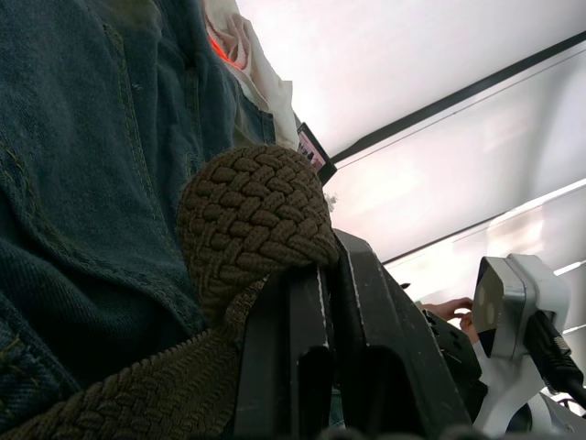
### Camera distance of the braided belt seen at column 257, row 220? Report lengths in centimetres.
7.5

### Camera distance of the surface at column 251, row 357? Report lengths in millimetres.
62

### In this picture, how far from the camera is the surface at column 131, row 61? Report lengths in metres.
0.229

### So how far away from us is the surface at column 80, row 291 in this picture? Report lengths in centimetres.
12.2

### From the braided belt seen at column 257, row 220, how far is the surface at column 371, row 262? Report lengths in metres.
0.026

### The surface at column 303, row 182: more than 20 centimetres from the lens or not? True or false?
false

